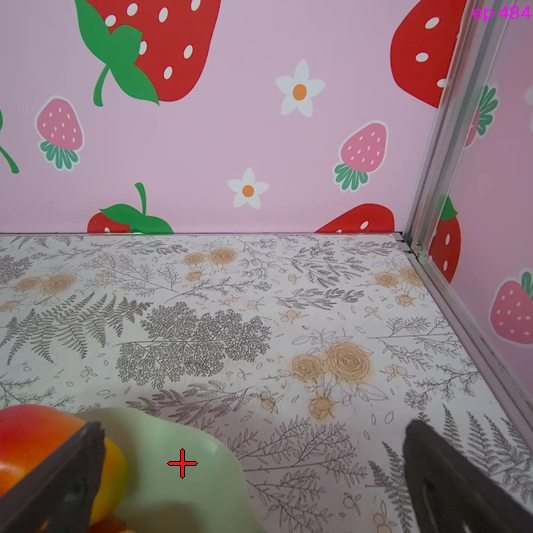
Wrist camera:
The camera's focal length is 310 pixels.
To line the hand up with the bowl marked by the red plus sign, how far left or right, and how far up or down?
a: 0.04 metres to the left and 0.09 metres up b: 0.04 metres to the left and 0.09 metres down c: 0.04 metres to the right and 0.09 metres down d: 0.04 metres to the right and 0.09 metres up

b

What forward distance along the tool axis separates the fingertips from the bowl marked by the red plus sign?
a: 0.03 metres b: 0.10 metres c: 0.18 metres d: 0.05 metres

d

